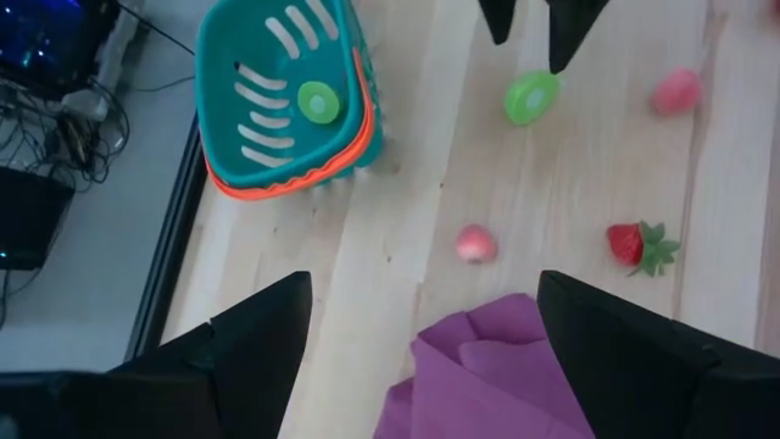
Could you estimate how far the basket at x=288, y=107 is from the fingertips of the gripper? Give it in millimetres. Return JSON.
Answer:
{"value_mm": 395}
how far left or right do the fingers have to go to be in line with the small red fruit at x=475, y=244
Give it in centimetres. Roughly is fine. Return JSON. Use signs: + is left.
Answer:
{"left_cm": -6}
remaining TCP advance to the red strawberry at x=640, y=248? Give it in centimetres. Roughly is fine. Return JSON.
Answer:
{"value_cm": 15}
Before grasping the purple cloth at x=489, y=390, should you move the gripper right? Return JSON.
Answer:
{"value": true}
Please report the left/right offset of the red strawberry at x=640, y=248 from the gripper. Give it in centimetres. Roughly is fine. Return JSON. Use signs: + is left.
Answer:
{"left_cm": -16}
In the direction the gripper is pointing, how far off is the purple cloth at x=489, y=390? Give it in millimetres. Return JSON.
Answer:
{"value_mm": 103}
